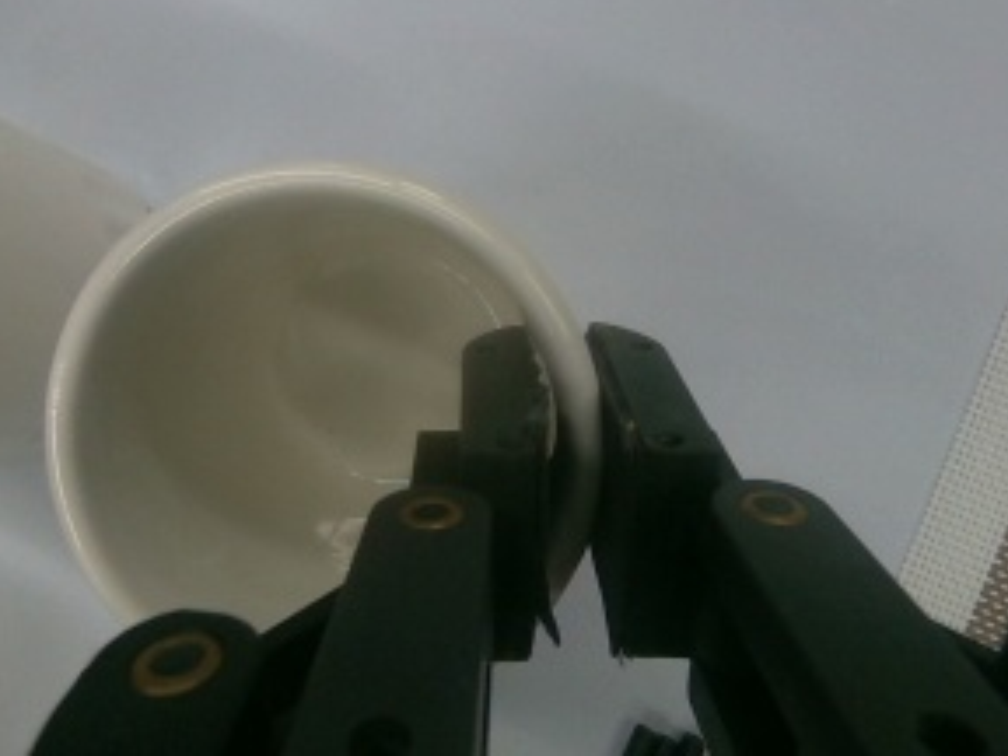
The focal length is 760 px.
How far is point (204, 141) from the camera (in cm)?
16.3
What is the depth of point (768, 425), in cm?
14.7
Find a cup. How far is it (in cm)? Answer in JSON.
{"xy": [271, 425], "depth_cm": 14.7}
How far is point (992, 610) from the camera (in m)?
0.141
